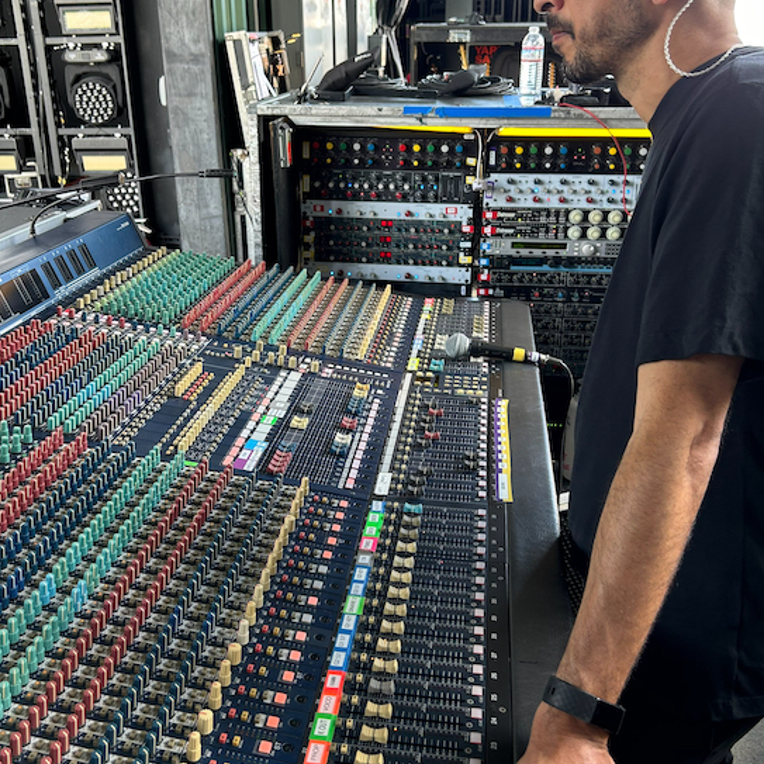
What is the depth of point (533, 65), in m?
3.049
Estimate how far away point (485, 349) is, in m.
2.041
